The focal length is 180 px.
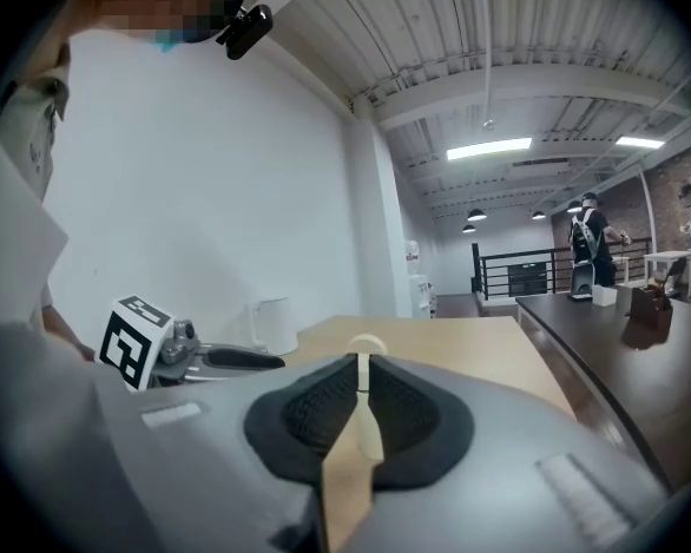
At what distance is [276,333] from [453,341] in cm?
64.8

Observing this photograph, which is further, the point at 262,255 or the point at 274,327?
the point at 262,255

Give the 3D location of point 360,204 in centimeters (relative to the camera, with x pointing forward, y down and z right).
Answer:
(147.6, -62.6, 12.3)

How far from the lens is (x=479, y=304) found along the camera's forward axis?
9.557 feet

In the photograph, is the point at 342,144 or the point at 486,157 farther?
the point at 486,157

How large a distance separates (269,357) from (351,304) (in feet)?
3.651

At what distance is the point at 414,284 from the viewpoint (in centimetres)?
197.3

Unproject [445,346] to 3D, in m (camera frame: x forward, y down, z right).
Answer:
(0.544, 0.245, 0.341)

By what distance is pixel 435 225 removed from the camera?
463.0cm

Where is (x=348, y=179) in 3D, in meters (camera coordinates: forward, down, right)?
(1.401, -0.823, 0.016)

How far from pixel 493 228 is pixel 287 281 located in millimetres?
5510

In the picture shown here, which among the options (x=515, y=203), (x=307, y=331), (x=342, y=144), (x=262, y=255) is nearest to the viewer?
(x=262, y=255)

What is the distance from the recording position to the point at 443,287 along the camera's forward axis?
184.74 inches

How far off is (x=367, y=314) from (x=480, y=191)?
4.657 m

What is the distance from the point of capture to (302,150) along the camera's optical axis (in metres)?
0.979

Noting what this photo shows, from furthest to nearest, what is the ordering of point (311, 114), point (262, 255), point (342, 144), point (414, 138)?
point (414, 138), point (342, 144), point (311, 114), point (262, 255)

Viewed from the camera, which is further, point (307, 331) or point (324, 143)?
point (324, 143)

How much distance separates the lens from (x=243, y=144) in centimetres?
66.5

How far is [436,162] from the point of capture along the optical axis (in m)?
2.760

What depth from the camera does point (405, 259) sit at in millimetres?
1739

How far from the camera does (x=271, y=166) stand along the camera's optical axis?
803 millimetres

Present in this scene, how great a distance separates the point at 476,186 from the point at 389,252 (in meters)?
4.314

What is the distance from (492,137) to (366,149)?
2.364 meters
